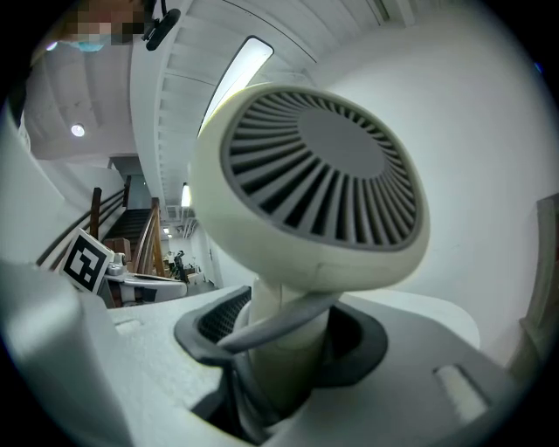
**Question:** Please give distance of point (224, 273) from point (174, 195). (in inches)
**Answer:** approx. 91.8in

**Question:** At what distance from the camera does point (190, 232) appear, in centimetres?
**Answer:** approx. 448.5cm

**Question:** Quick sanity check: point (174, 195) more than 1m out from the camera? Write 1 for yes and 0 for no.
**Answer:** 1

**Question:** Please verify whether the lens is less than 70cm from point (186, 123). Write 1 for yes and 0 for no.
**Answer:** 0

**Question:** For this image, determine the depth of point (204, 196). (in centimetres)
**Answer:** approx. 4.7cm

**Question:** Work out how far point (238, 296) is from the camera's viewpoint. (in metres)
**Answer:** approx. 0.086m

